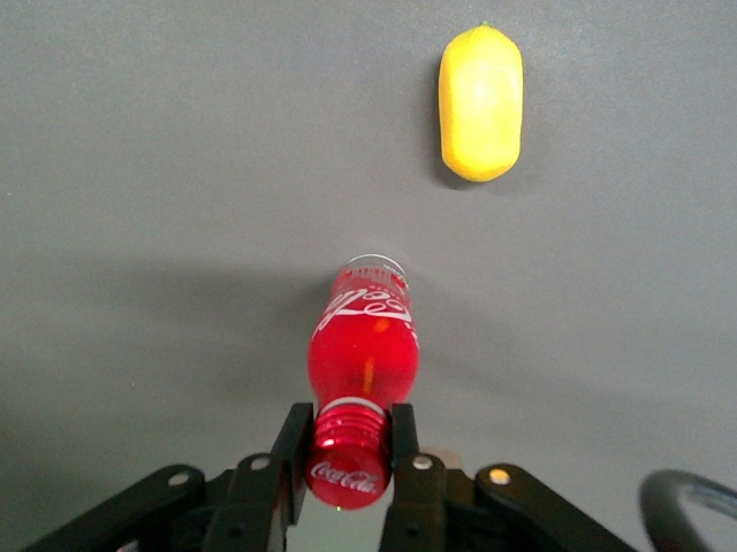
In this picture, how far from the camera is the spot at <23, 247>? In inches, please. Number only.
11.9
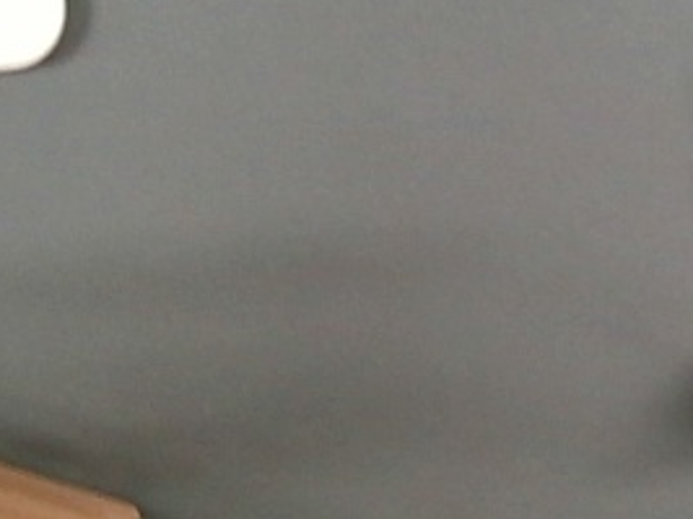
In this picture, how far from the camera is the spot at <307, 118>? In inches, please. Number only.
22.1
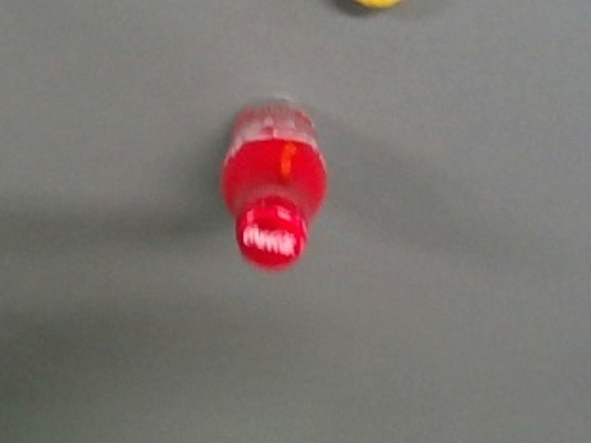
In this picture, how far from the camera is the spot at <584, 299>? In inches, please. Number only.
19.7
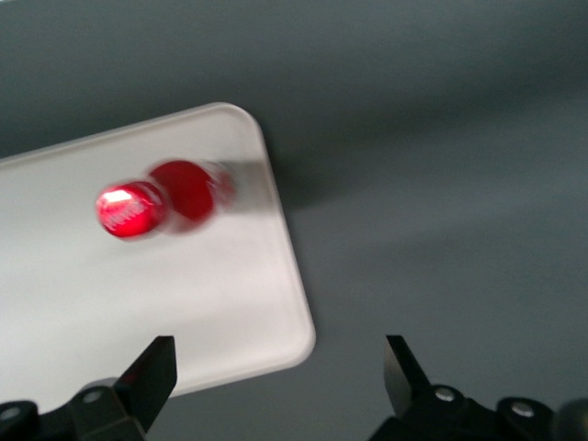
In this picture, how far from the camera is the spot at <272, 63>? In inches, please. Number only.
13.0
